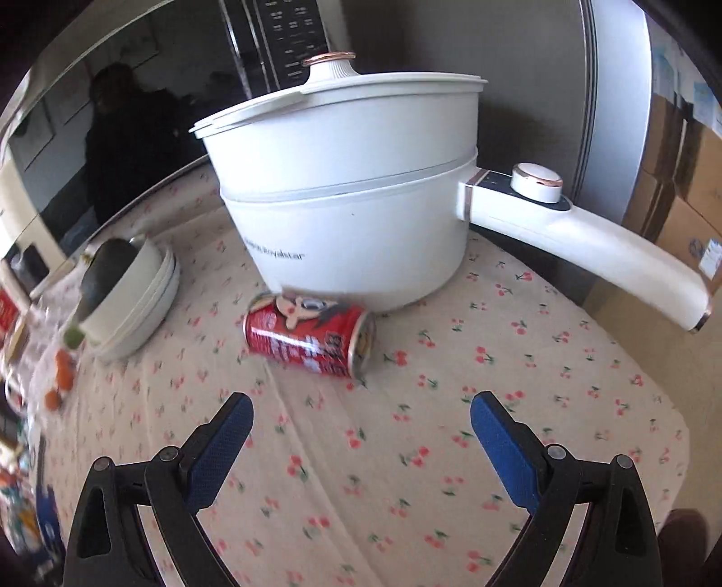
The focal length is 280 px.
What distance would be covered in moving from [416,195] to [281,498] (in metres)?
0.20

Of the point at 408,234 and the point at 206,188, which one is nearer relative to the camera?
the point at 408,234

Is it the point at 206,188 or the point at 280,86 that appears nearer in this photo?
the point at 280,86

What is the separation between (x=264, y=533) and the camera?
0.12 meters

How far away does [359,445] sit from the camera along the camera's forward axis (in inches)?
6.20

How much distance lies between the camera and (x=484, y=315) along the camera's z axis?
0.679ft

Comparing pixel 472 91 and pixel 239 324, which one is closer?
pixel 472 91

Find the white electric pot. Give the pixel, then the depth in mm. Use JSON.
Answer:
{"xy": [347, 212], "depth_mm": 153}

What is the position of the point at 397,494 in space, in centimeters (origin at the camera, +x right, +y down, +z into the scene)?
(2.0, 10.0, 13.4)

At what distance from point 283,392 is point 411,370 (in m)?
0.09

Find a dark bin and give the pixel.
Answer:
(685, 542)

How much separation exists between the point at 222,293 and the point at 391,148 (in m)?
0.23

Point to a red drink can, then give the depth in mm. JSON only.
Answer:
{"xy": [312, 338], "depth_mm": 162}

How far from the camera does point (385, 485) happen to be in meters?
0.14

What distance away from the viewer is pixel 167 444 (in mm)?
168

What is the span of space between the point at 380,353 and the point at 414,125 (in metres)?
0.15

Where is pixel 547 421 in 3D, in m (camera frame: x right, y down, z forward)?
(0.119, 0.067, 0.143)

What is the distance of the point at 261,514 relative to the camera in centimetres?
13.2

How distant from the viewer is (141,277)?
0.22 meters

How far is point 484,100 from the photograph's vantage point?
278 mm
